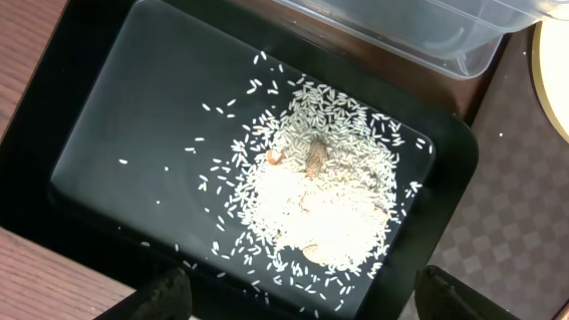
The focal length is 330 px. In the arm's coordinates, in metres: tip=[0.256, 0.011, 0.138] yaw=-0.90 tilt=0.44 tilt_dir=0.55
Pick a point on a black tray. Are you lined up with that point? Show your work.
Black tray: at (31, 217)
Going straight down, the gripper lands at: (287, 211)
Offset right in the image: about -0.173 m
Offset up in the image: about -0.003 m
Image right, in the arm's axes = (cos(yaw), sin(yaw)) = (cos(-0.90), sin(-0.90)) = (0.622, -0.783)
Image up, in the arm's axes = (-sin(yaw), cos(yaw)) = (0.783, 0.622)
Move = offset right * image right + offset up * image up = -0.173 * (0.622, -0.783) + (-0.003) * (0.783, 0.622) = (-0.110, 0.134) m
Goal = tip + move = (0.256, 0.011) + (-0.110, 0.134) = (0.146, 0.145) m
Distance to move = sqrt((-0.110)^2 + 0.134^2) = 0.173 m
Lined up (within 0.02 m)? 0.173 >= 0.02, so no
